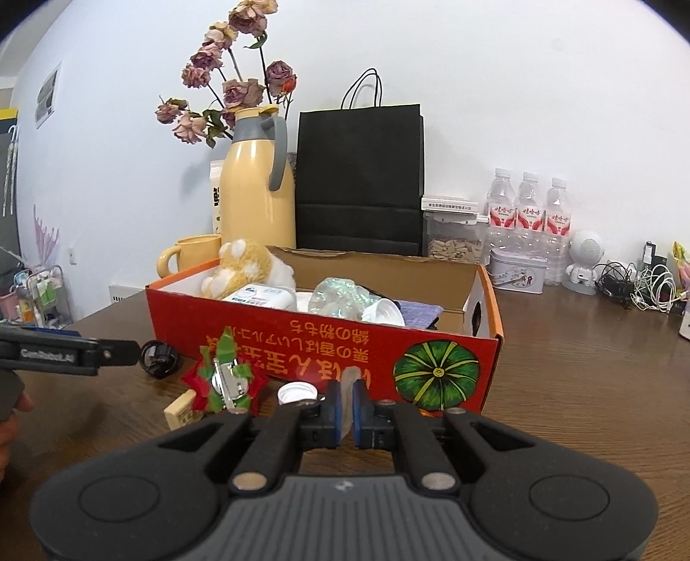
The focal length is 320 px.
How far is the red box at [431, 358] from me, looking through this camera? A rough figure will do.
8 in
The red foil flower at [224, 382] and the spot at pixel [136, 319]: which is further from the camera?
the spot at pixel [136, 319]
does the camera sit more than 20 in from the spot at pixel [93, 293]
yes
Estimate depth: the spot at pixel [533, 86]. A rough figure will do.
19 in
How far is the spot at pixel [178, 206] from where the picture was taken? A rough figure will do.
34 in
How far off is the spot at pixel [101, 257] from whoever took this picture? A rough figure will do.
42 in
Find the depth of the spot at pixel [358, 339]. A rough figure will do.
9 in
